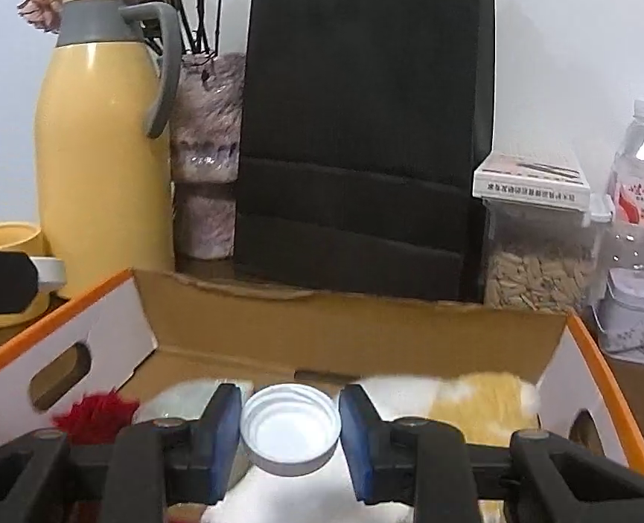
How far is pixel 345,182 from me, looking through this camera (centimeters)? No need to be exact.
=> Pixel 345,182 sits about 54 centimeters away.
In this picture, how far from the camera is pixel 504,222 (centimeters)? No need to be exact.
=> It's roughly 48 centimeters from the lens.
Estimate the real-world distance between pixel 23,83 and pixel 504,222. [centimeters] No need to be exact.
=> I'd say 85 centimeters.
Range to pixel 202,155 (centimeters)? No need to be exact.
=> It's about 59 centimeters away.
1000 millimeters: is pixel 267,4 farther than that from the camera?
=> no
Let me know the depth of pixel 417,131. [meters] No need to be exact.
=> I'd estimate 0.49 meters.
